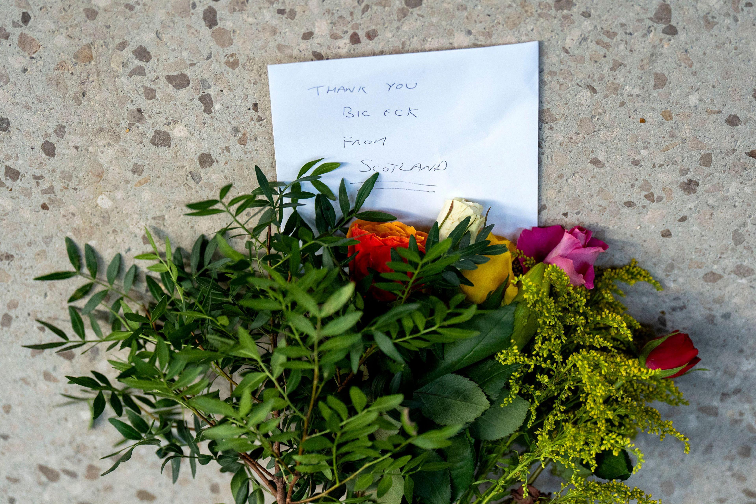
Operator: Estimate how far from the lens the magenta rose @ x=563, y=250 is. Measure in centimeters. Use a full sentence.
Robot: The camera sees the magenta rose @ x=563, y=250 at a depth of 29.9 centimeters.
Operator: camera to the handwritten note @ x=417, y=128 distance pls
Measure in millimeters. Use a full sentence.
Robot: Relative to the camera, the handwritten note @ x=417, y=128 sits at a depth of 318 millimeters.
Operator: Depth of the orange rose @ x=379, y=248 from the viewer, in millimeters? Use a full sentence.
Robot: The range from the camera to the orange rose @ x=379, y=248 is 283 millimeters.
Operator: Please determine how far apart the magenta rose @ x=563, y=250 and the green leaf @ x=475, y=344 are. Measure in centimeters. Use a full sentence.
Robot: A string stretched from the magenta rose @ x=563, y=250 to the green leaf @ x=475, y=344 would measure 8.0 centimeters.
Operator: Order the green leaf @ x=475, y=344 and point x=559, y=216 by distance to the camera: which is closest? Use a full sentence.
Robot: From the camera's viewpoint, the closer of the green leaf @ x=475, y=344 and point x=559, y=216 is the green leaf @ x=475, y=344.
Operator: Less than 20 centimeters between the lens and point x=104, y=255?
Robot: No.
